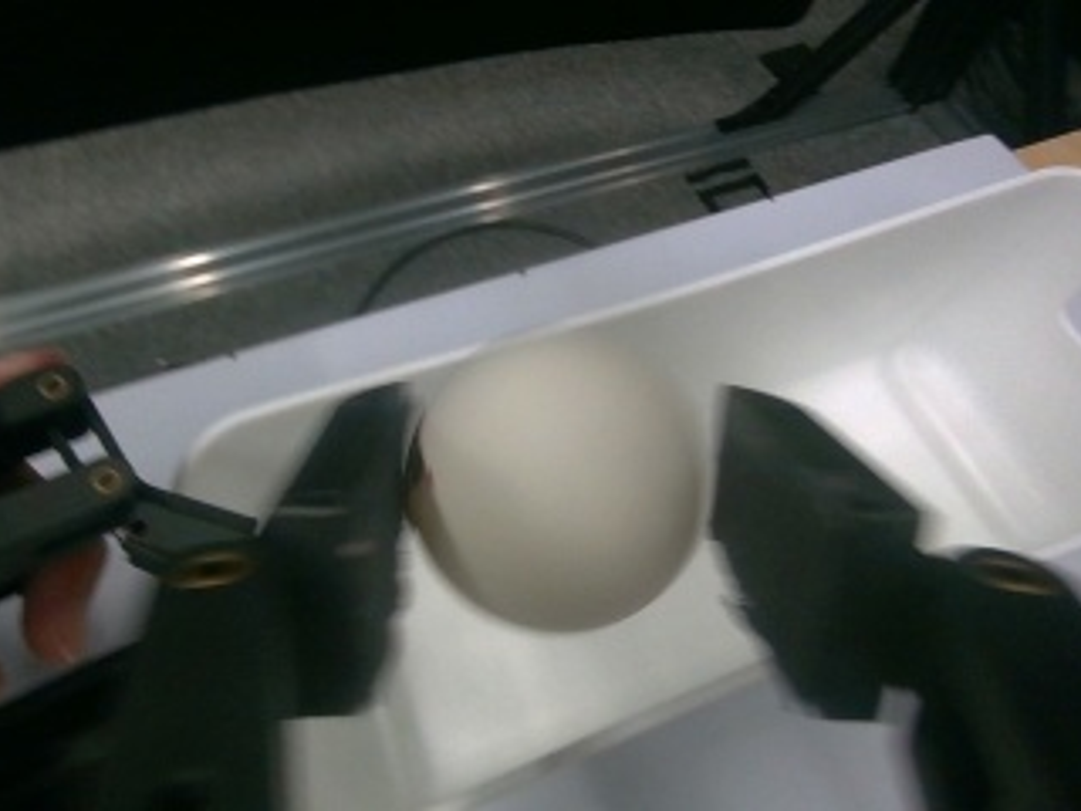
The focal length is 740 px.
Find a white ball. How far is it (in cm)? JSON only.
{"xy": [555, 491], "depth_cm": 8.5}
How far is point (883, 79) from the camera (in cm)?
132.2
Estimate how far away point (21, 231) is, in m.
1.27
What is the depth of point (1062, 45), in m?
1.08
